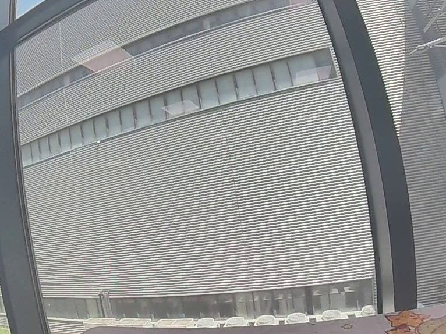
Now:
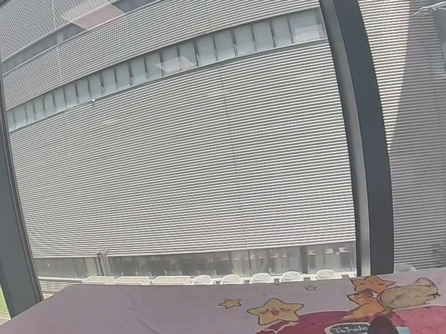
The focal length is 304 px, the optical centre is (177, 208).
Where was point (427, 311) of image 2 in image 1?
out of view
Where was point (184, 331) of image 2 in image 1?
out of view
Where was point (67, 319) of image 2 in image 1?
out of view
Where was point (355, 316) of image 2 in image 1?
out of view
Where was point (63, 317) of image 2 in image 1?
out of view
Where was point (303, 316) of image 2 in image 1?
out of view
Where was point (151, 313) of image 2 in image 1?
out of view
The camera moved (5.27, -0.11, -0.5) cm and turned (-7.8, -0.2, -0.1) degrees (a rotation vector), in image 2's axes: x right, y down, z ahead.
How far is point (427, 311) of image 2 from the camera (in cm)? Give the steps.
Match in image 1: out of view, so can't triangulate
Depth by eye ≈ 28.1 cm
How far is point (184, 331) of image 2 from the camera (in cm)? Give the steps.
Match in image 1: out of view, so can't triangulate
Depth by eye ≈ 35.9 cm
